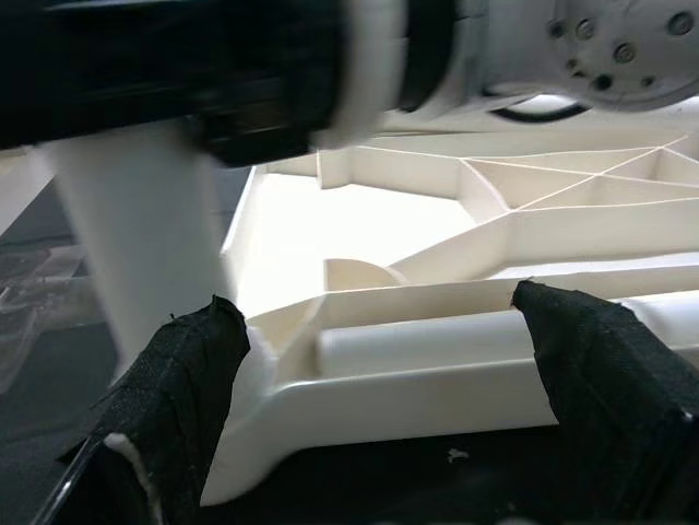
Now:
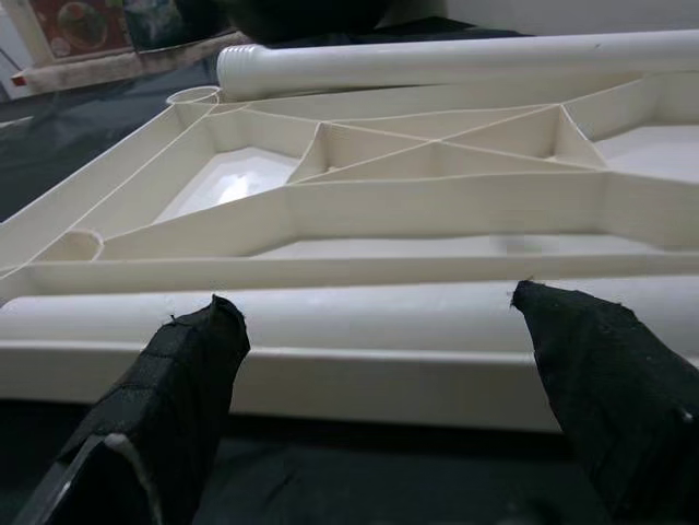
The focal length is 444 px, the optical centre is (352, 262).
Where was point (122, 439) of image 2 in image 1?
on the gripper
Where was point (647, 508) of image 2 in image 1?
on the gripper
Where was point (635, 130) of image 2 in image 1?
out of view
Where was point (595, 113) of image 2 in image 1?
out of view
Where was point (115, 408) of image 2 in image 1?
on the gripper
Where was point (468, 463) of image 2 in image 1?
out of view
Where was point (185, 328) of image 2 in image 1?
on the gripper
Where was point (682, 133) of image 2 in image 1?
out of view
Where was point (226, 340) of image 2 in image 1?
on the gripper
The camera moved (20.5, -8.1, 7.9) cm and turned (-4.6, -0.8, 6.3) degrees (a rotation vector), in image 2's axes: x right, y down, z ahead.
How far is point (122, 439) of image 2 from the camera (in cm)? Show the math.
Same point in image 1: it moves with the camera, so can't triangulate
Estimated depth ~ 5.8 cm
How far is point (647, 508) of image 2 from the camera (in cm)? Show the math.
Same point in image 1: it moves with the camera, so can't triangulate
Estimated depth ~ 6.4 cm
